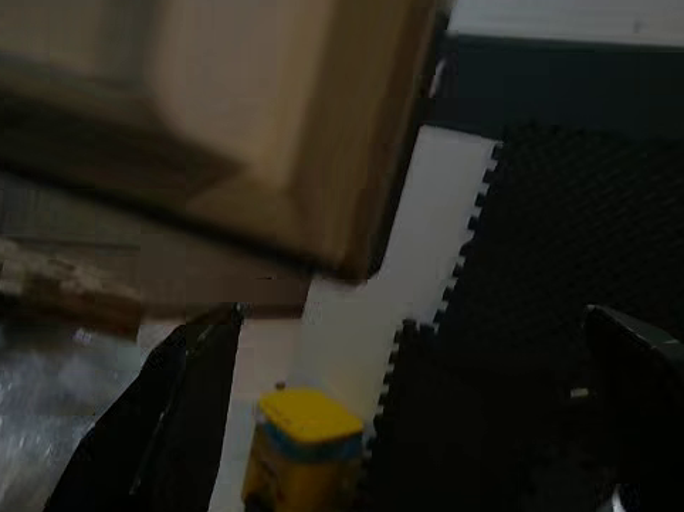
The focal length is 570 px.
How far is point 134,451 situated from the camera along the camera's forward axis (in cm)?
7.2

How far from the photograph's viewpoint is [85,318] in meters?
0.910

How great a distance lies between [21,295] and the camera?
34.43 inches

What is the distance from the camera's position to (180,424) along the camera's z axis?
3.04 inches

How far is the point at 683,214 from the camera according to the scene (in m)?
0.853

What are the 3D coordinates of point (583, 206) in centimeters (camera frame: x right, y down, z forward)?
(41.5, -8.5, 95.6)

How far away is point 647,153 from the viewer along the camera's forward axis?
89.4 centimetres

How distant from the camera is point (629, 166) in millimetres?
912

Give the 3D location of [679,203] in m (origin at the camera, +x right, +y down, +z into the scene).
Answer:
(0.524, -0.082, 0.858)

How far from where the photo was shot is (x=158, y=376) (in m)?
0.083

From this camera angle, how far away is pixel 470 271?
3.583ft
